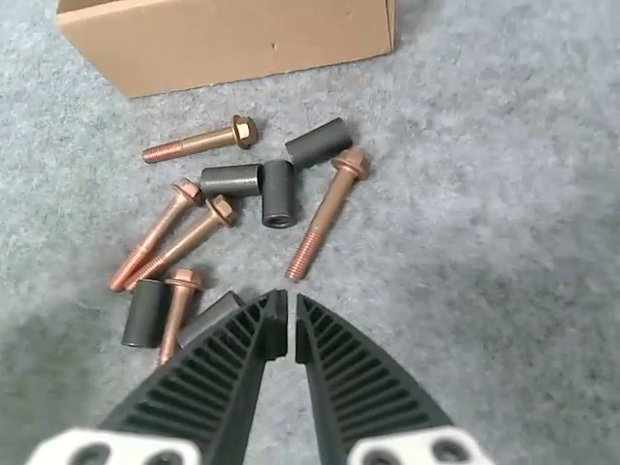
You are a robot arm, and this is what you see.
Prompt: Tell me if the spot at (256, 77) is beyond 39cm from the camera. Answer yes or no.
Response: No

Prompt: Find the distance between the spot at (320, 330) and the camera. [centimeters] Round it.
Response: It's about 12cm away.

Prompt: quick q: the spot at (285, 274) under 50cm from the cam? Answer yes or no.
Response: Yes

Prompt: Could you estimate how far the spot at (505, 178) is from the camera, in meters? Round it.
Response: About 0.22m from the camera.

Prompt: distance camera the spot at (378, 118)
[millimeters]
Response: The camera is 252mm from the spot at (378, 118).

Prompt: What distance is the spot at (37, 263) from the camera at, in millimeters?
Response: It's about 270mm away.

